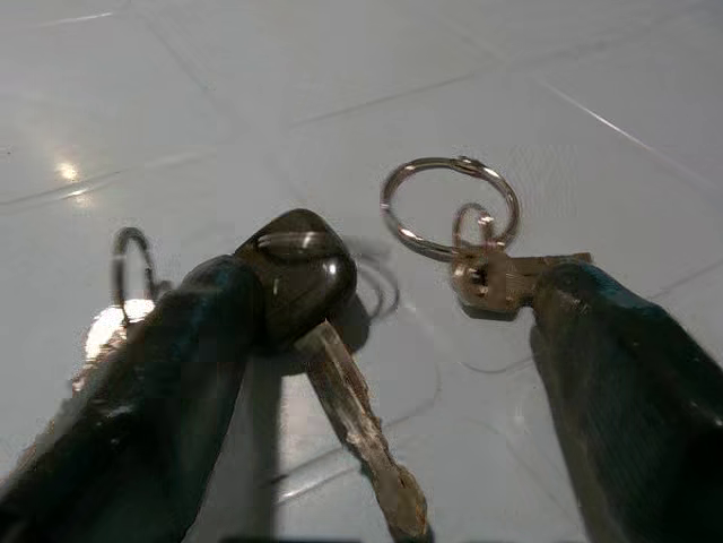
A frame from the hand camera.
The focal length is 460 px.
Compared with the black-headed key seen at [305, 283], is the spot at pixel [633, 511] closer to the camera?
Yep
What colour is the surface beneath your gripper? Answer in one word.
White
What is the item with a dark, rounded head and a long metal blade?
It is a key with a dark head.
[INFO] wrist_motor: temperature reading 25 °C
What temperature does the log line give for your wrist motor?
25 °C
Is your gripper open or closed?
My gripper is open, with its two fingers apart.
